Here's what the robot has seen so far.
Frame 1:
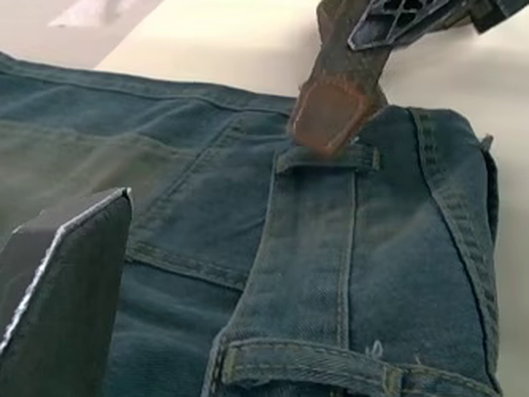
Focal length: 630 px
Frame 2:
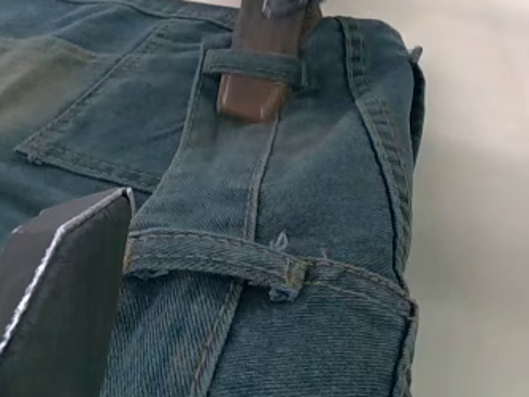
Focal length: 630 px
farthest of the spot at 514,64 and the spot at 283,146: The spot at 514,64.
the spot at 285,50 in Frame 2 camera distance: 0.296 meters.
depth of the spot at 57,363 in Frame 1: 0.073 meters.
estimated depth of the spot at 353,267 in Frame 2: 0.187 meters.
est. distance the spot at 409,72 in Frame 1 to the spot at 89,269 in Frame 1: 0.387 meters.
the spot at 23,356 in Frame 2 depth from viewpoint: 0.065 meters.
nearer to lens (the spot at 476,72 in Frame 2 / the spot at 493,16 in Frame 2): The spot at 476,72 in Frame 2.
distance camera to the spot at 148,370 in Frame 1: 0.224 meters.
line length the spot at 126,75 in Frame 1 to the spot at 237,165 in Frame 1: 0.155 meters.
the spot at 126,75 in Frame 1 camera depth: 0.450 meters.
